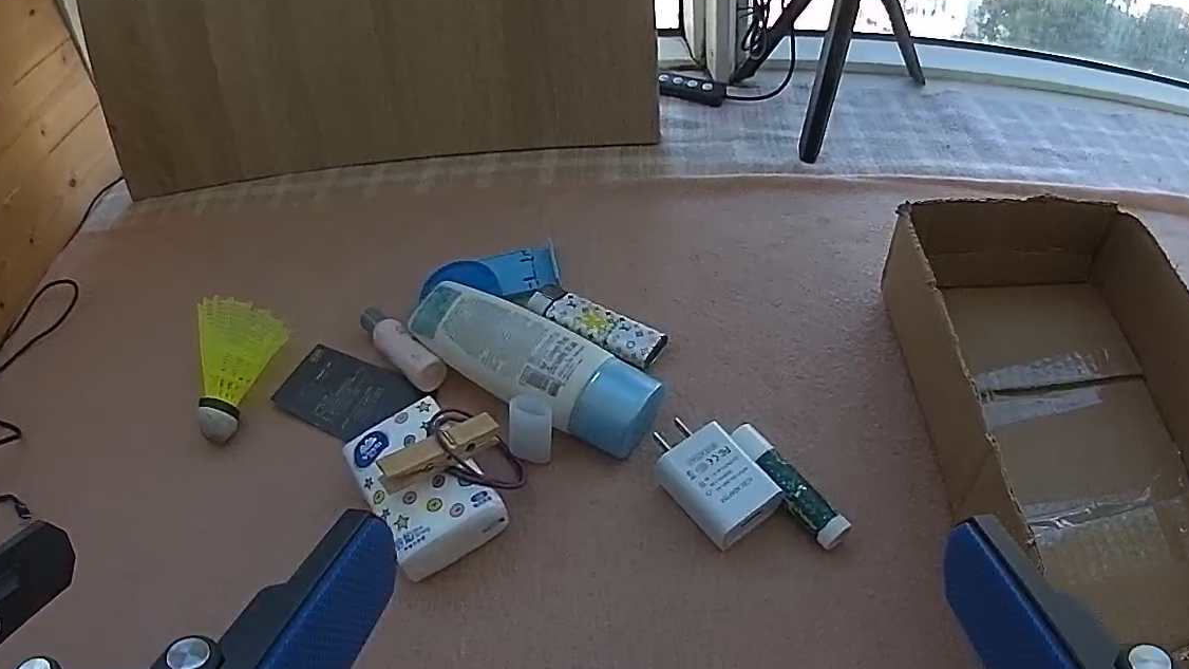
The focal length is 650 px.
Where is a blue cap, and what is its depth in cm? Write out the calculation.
Pixel: (619, 404)
Edges: (597, 447), (637, 369)
Apparent span = sqrt((637 - 597)^2 + (447 - 369)^2) = 88 px
Actual span: about 4.2 cm
Depth = focal length * actual span / apparent span = 650 * 4.2 / 88 = 31.0 cm
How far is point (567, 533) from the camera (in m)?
0.285
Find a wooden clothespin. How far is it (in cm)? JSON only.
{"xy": [454, 442], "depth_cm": 27.4}
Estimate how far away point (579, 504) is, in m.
0.295
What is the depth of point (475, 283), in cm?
37.1
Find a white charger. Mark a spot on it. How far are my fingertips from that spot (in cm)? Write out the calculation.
Where the fingertips would meet: at (671, 508), depth: about 12.9 cm
White charger: at (706, 470), depth: about 28.0 cm
Forward = object depth - fingertip depth = 28.0 - 12.9 = 15.1 cm
Right of the fingertips: about 1.7 cm
Down from the fingertips: about 2.5 cm
Total distance = sqrt(forward^2 + right^2 + down^2) = sqrt(15.1^2 + 1.7^2 + 2.5^2) = 15.4 cm
